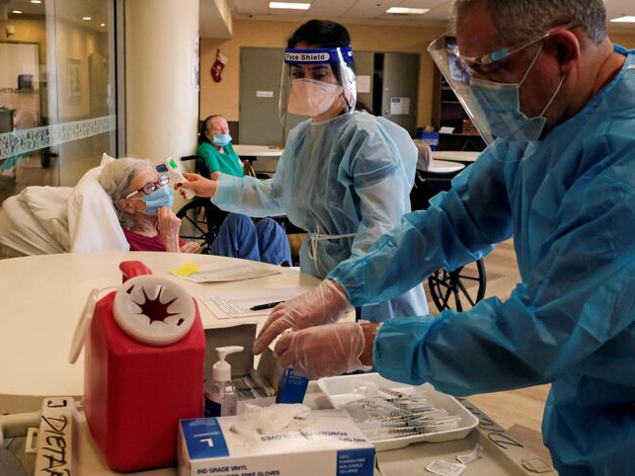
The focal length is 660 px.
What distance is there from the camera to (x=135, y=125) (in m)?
4.68

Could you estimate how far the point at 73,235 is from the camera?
222 cm

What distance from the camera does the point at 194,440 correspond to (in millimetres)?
780

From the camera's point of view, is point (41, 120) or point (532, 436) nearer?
point (532, 436)

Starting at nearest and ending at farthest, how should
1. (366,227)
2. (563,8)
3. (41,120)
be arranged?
(563,8) → (366,227) → (41,120)

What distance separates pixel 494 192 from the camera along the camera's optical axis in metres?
1.25

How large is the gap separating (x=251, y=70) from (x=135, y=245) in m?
8.86

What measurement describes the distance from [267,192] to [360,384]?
44.5 inches

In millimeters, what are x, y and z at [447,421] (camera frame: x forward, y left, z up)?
(1037, -205, -288)

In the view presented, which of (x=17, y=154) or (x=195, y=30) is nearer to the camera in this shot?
(x=17, y=154)

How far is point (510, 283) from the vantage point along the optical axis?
4.94m

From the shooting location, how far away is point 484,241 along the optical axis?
51.4 inches

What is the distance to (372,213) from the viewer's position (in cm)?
171

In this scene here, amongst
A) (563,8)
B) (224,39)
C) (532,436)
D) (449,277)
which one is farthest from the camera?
(224,39)

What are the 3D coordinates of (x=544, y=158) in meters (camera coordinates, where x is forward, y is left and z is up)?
(1.01, -0.35, 0.12)

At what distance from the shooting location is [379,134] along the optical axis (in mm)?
1808

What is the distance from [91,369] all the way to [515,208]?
725 millimetres

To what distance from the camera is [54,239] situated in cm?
231

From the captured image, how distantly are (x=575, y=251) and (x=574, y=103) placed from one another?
0.86ft

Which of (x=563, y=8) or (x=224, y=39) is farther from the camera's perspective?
(x=224, y=39)

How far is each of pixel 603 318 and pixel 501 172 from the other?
0.48 meters

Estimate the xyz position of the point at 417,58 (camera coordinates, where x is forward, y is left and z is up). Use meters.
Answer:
(11.21, -1.70, 3.05)

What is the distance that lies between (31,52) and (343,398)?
2.60m
